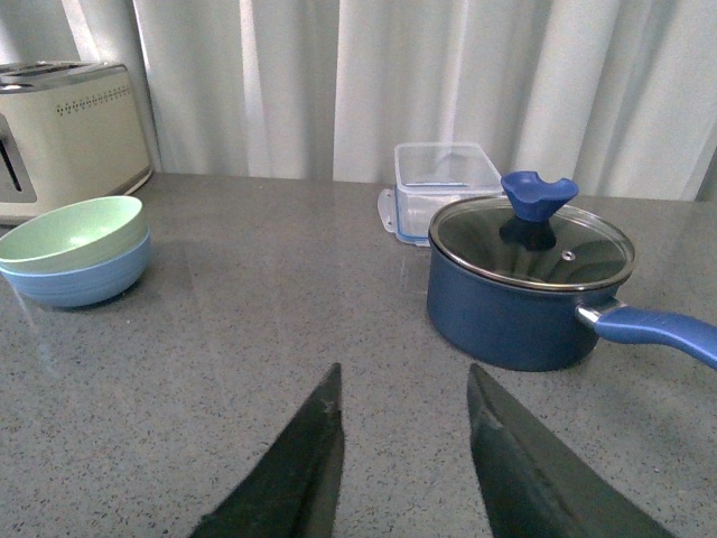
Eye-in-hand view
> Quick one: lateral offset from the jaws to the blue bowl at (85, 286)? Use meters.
left by 0.258
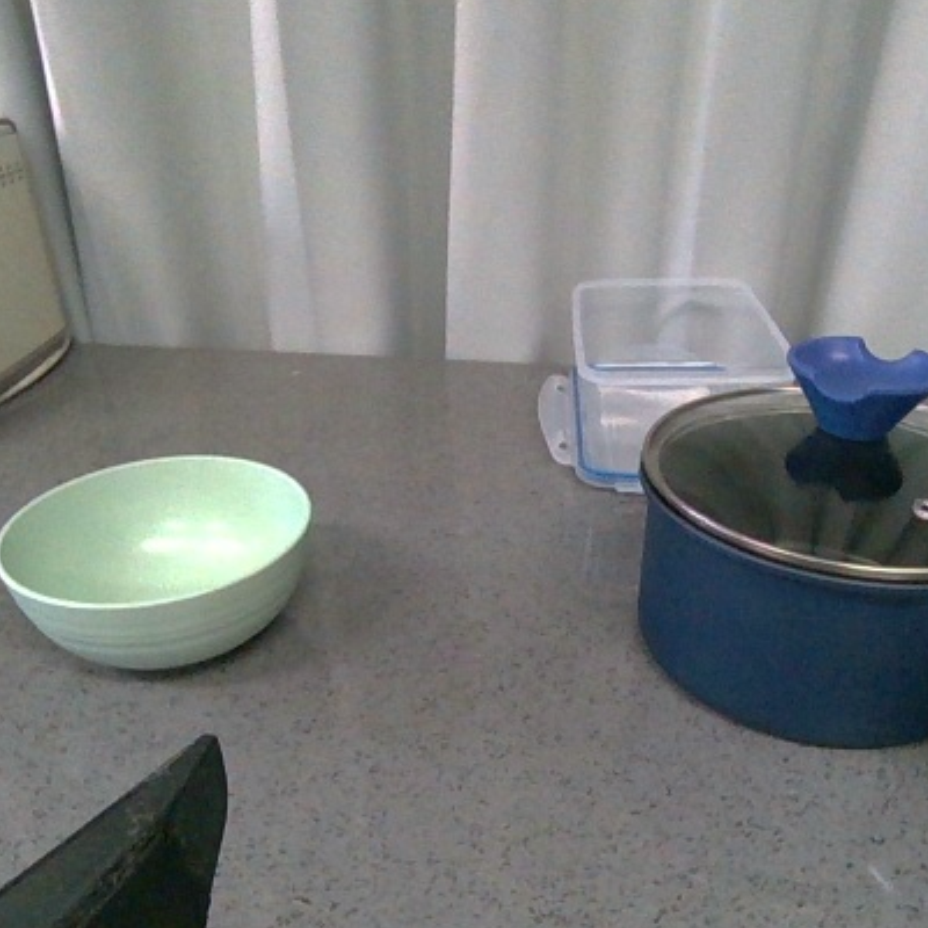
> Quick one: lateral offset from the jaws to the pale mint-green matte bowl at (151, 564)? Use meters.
left by 0.190
